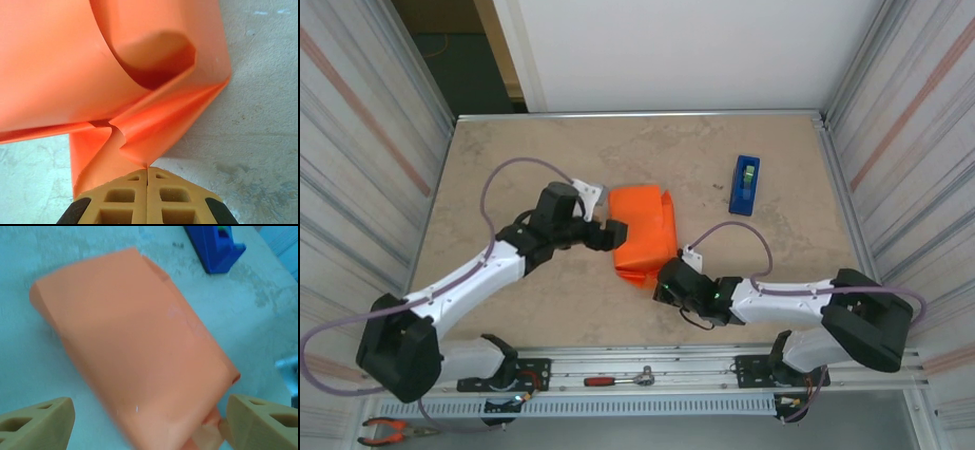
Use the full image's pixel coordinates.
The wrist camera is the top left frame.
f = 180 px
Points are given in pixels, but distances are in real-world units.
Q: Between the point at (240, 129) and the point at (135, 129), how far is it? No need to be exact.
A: approx. 6 centimetres
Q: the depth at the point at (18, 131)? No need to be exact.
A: approx. 11 centimetres
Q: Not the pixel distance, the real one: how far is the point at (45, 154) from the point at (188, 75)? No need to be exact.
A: approx. 19 centimetres
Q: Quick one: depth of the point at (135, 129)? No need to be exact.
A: approx. 10 centimetres
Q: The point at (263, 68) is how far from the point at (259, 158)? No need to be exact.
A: approx. 5 centimetres
